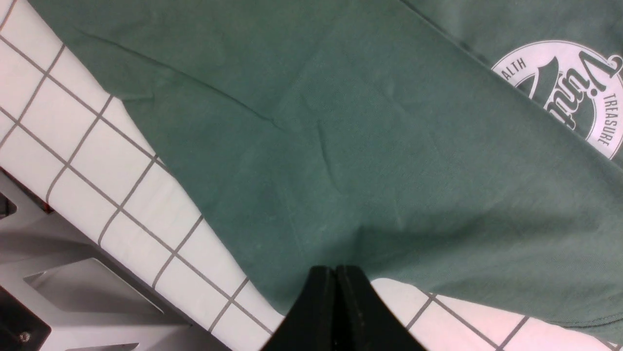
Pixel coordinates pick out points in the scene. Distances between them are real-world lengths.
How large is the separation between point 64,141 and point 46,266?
0.171 meters

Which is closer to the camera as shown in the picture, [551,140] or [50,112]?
[551,140]

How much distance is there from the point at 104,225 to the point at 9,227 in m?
0.270

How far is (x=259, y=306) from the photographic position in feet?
0.930

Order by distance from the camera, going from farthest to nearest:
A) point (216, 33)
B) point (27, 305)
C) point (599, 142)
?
point (27, 305)
point (216, 33)
point (599, 142)

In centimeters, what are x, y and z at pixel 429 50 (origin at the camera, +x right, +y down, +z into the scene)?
(6.3, -7.7, 25.6)

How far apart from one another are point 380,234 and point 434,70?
0.100m

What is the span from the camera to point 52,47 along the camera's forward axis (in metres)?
0.297

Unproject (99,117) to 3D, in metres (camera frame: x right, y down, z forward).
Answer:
(-0.147, -0.044, 0.294)

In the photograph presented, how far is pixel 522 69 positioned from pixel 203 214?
0.209m

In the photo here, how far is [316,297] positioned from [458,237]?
179 millimetres

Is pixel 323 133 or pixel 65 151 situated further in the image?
pixel 65 151

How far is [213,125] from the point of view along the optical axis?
0.917 ft

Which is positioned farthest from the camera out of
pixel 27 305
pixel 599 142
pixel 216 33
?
pixel 27 305

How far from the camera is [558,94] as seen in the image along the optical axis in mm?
246

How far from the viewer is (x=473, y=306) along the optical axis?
26.2 cm

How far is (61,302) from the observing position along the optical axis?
0.402 meters

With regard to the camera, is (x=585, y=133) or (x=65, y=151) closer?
(x=585, y=133)

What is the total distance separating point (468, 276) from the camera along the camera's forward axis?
0.844ft

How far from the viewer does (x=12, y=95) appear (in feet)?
0.994

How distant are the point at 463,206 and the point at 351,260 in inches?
2.90

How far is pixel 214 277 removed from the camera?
287 millimetres

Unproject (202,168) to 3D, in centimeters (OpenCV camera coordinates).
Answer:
(-7.6, -1.0, 28.3)
